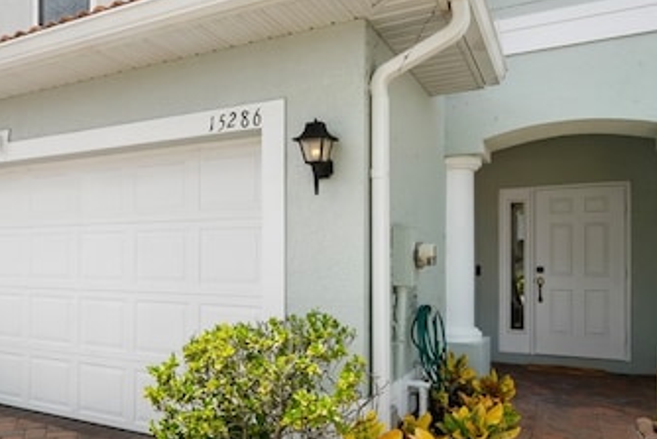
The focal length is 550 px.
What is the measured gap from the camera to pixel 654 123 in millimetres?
6336

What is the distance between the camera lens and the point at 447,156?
6.91m

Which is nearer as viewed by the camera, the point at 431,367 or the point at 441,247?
the point at 431,367

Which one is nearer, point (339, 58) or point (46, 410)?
point (339, 58)

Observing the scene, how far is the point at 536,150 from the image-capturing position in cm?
878

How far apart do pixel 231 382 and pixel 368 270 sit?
123 cm

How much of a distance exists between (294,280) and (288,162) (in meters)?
0.84

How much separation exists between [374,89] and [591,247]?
226 inches

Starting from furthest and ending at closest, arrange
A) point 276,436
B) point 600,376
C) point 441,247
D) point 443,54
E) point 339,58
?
point 600,376, point 441,247, point 443,54, point 339,58, point 276,436

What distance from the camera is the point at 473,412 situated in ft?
14.1

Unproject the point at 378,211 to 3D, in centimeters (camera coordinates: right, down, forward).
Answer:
(30, -4, 383)

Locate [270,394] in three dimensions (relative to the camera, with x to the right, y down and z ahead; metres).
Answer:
(-0.33, 0.98, 3.05)

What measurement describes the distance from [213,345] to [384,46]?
250cm

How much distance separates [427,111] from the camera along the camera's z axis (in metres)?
5.78

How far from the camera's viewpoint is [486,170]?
8.95m

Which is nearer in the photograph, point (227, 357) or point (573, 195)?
point (227, 357)

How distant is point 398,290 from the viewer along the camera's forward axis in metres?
4.37

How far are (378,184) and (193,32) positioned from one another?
5.54ft

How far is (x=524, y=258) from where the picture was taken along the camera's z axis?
28.7ft

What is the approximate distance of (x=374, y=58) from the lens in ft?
13.3

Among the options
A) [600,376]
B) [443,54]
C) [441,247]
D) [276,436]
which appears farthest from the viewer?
[600,376]

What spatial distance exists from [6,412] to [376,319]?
4.00 m

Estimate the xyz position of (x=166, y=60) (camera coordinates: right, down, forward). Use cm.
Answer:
(-131, -128, 436)
